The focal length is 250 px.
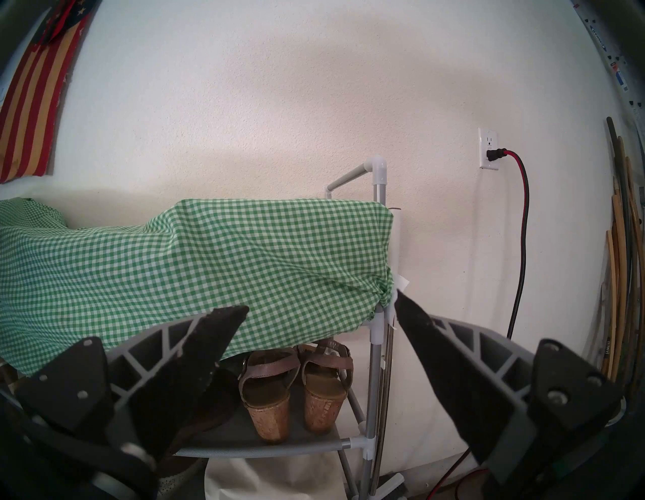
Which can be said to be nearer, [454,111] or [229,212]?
[229,212]

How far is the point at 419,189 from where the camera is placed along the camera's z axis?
1.944ft

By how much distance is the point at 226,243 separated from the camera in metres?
0.20

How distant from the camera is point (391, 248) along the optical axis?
55.7 cm

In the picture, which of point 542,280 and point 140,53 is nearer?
point 140,53

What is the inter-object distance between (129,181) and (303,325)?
0.53m

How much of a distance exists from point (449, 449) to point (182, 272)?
3.292 feet

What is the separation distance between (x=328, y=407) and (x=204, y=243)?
0.831 ft

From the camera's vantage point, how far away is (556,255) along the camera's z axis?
2.266 feet

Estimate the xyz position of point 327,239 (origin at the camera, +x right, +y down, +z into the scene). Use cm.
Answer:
(0.8, -0.5, 22.6)

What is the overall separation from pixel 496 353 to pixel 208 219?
0.682 ft

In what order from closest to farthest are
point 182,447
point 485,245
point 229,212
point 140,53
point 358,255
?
point 229,212
point 358,255
point 182,447
point 140,53
point 485,245

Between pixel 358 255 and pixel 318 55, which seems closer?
pixel 358 255

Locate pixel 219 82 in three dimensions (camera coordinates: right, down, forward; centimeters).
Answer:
(-22.3, -36.2, 50.3)

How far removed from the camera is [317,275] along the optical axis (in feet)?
0.74

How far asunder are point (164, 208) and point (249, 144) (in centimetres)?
23.2

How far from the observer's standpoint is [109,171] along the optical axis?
47.7 centimetres

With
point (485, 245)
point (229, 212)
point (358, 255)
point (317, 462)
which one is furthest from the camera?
point (485, 245)

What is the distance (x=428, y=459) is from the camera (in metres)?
0.68

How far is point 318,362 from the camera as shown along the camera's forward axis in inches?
12.16

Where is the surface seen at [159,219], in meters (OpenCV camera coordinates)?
(-0.138, -0.022, 0.201)

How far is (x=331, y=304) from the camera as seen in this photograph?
0.754ft

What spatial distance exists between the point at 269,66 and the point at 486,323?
0.89 meters
